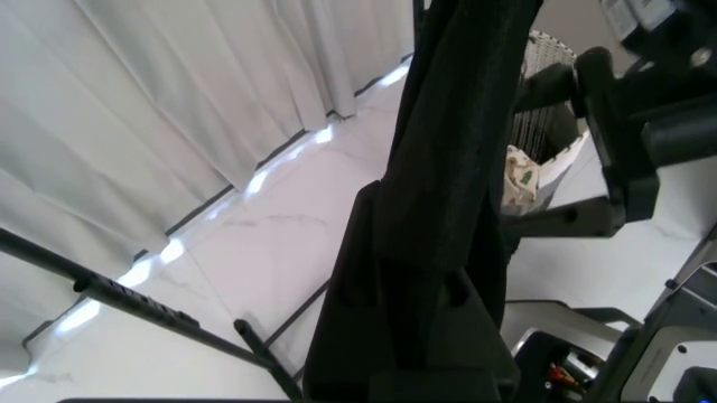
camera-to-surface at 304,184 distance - 1.5 m
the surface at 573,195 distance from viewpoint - 1.2 m
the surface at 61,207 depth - 1.1 m
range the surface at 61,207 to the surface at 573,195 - 1.6 m
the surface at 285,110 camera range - 1.5 m
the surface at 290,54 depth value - 1.3 m
